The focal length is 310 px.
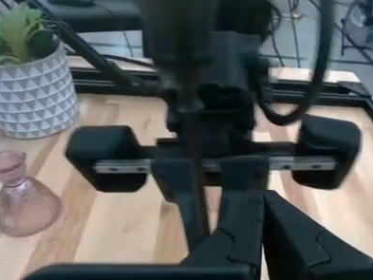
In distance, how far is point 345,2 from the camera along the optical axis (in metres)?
3.96

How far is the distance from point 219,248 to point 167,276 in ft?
0.10

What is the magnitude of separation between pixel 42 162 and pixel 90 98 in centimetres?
19.0

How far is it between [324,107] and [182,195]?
54.4 centimetres

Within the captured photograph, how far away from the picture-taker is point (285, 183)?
45.3cm

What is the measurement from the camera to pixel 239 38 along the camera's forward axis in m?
0.17

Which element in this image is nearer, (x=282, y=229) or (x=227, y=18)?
(x=282, y=229)

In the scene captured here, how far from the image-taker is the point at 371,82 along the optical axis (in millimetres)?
2577

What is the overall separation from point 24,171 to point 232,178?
281 millimetres

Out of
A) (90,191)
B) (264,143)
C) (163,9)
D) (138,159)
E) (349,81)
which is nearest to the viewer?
(163,9)

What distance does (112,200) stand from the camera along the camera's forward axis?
43.0 cm

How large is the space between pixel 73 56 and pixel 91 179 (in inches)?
23.00

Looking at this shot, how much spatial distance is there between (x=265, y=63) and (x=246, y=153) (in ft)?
0.18

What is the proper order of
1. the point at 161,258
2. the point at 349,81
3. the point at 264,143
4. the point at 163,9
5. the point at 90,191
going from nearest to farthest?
the point at 163,9 → the point at 264,143 → the point at 161,258 → the point at 90,191 → the point at 349,81

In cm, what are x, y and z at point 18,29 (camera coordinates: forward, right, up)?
(47.0, -22.9, 15.2)

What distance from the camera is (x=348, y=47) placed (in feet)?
10.47

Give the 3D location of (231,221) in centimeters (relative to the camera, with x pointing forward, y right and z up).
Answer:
(7.7, 1.2, -2.1)

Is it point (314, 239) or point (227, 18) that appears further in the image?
point (227, 18)

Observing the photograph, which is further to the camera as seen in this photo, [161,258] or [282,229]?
[161,258]

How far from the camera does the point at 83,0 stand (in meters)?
0.85

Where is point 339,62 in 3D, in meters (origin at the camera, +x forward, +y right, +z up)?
(2.878, 1.500, 0.760)

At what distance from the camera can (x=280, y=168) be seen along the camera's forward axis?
196 mm

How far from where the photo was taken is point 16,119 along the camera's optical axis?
505mm
